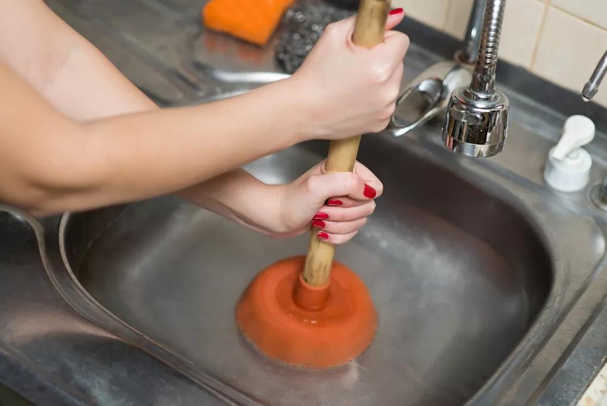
Question: What gripper opening do I need for the white soap dispenser in centimetres?
Answer: 3.9 centimeters

